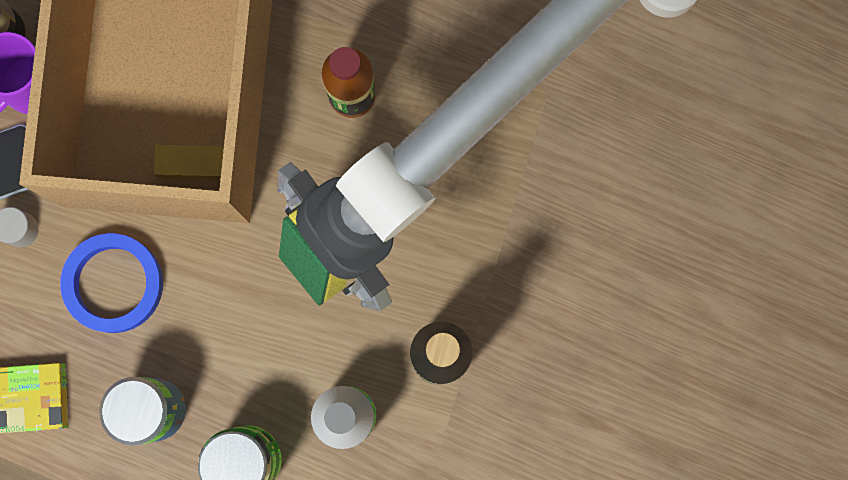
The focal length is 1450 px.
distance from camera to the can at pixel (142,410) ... 4.6 ft
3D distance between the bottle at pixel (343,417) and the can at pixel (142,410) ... 0.6 ft
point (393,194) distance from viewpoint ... 3.6 ft
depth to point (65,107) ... 4.9 ft
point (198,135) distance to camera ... 5.1 ft
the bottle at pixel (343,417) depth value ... 4.5 ft
